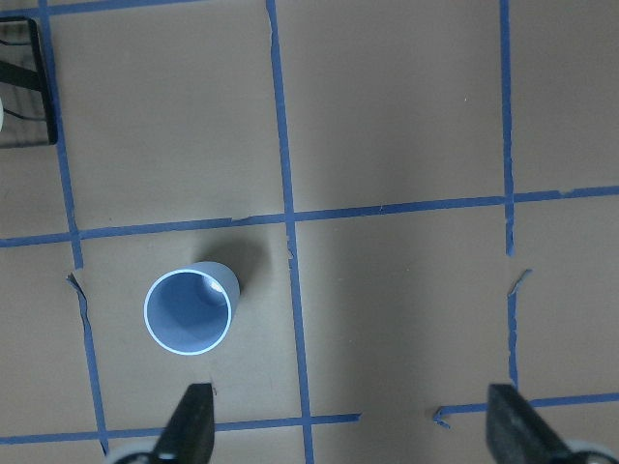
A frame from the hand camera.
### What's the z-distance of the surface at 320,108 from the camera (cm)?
47.5cm

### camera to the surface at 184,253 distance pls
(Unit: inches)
19.6in

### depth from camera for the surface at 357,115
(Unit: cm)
47.6cm

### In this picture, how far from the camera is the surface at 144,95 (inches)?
18.7in

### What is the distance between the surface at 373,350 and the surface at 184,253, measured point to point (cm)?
23.8cm

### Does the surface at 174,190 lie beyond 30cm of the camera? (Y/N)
Y

